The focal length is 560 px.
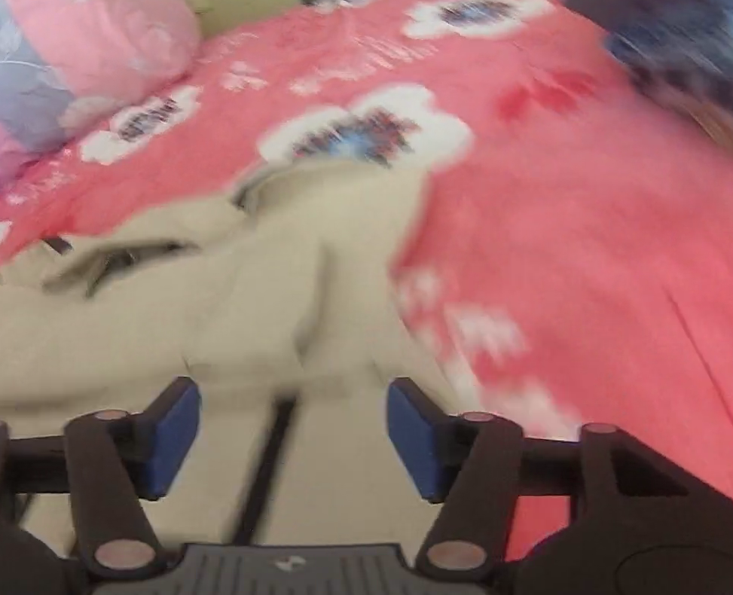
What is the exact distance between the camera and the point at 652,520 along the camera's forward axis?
2.46 inches

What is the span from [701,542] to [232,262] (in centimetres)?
35.9

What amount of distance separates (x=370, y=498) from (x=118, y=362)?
19.0 cm

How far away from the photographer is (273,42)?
99.7cm

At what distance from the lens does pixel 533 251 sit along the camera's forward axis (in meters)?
0.343

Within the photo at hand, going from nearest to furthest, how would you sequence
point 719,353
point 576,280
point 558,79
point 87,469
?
1. point 87,469
2. point 719,353
3. point 576,280
4. point 558,79

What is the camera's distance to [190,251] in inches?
17.03

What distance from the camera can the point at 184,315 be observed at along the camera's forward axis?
353 mm

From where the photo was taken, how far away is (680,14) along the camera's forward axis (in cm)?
29.3

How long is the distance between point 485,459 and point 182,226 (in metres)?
0.421

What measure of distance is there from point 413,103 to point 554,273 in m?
0.320

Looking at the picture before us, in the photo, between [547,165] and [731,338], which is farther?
[547,165]

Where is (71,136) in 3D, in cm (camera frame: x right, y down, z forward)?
(-53.8, -29.5, 90.8)

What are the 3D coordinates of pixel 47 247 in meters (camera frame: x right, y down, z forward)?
(-0.340, -0.051, 0.536)

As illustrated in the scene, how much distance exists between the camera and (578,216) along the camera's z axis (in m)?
0.356

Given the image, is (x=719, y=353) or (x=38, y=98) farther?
(x=38, y=98)

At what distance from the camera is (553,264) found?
1.075 ft

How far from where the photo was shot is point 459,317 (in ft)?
1.030

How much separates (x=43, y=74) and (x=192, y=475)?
87.0 cm

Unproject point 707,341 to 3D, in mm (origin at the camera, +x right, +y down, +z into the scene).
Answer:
(172, 24, 246)

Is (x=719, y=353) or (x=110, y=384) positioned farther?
(x=110, y=384)

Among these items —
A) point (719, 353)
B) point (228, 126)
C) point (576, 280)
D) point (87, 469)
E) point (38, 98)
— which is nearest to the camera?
point (87, 469)

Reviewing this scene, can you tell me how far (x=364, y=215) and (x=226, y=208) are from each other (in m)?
0.145
